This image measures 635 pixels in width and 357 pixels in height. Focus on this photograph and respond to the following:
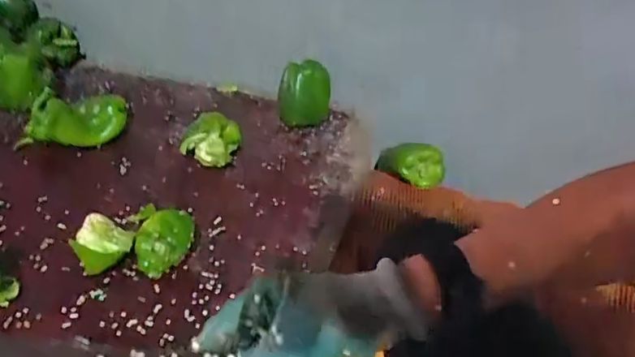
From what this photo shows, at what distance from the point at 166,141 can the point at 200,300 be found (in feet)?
0.904

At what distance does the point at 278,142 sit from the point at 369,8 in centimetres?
24.8

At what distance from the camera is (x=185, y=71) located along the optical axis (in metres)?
0.977

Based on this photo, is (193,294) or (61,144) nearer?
(193,294)

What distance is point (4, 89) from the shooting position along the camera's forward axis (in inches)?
31.59

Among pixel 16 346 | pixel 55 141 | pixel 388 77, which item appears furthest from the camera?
pixel 388 77

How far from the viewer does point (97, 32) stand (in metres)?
0.989

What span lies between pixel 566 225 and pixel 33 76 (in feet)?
2.502

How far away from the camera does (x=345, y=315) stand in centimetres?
34.3

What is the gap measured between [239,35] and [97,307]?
17.69 inches

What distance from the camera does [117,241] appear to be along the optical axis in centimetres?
57.2

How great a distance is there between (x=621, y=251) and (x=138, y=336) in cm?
41.0

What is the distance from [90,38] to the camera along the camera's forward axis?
1009mm

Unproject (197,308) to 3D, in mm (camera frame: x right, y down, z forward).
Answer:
(-118, 128, 547)

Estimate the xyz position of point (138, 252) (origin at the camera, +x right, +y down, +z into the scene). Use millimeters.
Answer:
(-190, 79, 591)

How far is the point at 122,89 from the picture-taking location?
908 millimetres

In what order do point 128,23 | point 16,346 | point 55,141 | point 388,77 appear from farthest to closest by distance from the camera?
point 128,23, point 388,77, point 55,141, point 16,346

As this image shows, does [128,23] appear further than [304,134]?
Yes

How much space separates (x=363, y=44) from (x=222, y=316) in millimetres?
464

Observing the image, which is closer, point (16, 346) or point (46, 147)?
point (16, 346)

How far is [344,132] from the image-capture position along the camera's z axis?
0.849m

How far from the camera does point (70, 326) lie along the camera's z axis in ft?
1.717

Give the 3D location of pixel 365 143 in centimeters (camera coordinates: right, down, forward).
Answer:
(7.7, -5.8, 90.7)
